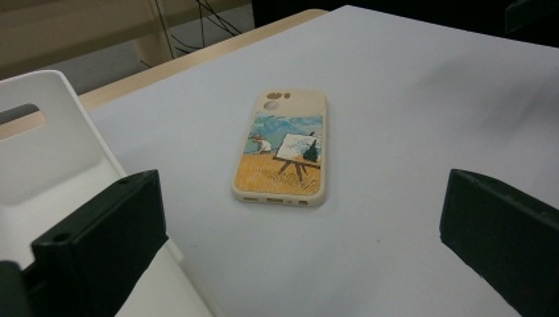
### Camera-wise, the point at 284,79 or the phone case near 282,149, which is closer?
Closer: the phone case near 282,149

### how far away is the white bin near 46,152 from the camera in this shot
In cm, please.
Somewhere near 25.0 cm.

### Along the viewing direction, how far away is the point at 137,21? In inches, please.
Looks like 57.6 in.

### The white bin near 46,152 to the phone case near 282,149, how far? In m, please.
approx 0.210 m

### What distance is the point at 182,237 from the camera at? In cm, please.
The camera is 22.3 cm from the point at 182,237.

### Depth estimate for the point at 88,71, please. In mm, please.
The depth is 1951 mm.

